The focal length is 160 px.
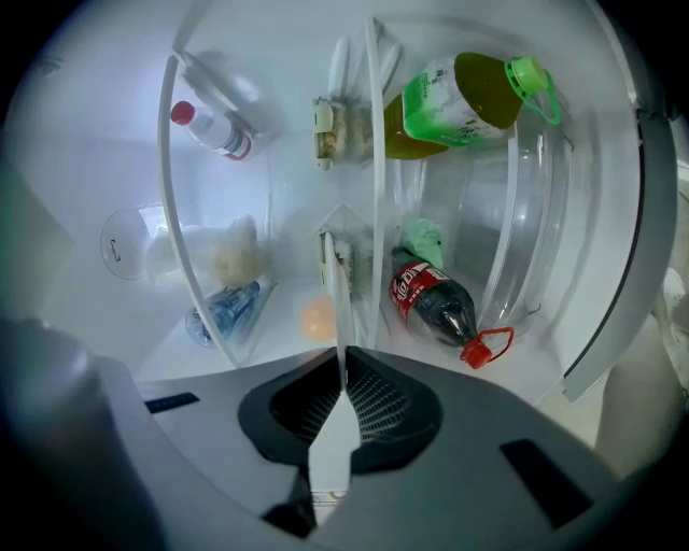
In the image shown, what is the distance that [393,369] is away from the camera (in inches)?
3.03

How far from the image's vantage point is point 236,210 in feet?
1.175

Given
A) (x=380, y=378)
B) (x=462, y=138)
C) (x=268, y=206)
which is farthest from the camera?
(x=268, y=206)

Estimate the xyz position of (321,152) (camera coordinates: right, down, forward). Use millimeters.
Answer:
(-36, -187, 219)

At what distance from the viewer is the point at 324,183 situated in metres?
0.353

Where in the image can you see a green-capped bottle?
(462, 97)

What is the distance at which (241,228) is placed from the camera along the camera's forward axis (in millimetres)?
277

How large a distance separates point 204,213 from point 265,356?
41.2cm

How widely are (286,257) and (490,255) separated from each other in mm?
529

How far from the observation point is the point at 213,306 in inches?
7.93

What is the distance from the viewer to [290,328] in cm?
28.1

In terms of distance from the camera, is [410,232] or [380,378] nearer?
[380,378]

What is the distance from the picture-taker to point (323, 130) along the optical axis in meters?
0.188

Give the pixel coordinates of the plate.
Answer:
(342,313)

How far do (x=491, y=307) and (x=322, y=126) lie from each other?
374 mm

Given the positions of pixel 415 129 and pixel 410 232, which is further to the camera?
pixel 410 232

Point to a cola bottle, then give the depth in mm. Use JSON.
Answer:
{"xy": [437, 304], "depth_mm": 202}

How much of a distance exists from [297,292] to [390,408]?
0.353m

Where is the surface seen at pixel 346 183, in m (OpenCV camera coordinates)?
(0.003, -0.209, 0.355)

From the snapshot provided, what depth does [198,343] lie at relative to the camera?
0.228m

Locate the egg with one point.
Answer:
[318,318]
